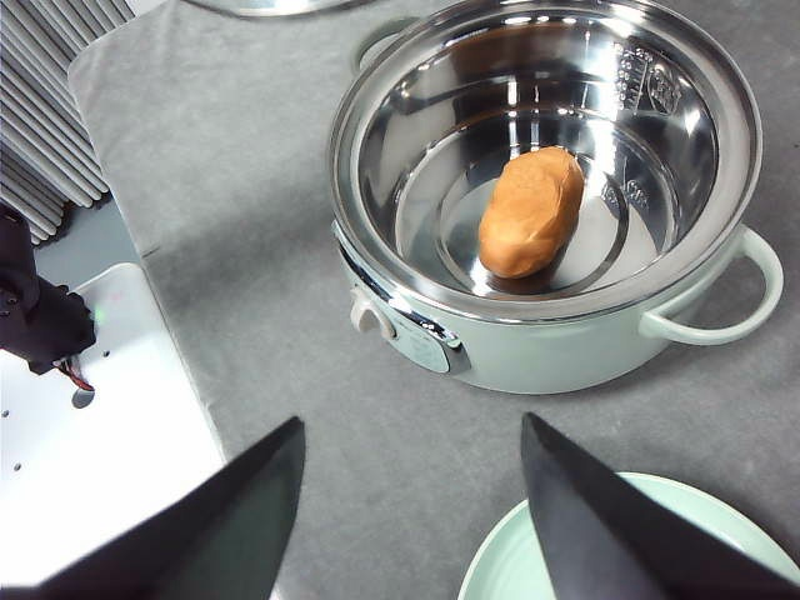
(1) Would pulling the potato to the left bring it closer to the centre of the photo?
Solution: yes
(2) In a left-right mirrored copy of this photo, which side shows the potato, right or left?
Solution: left
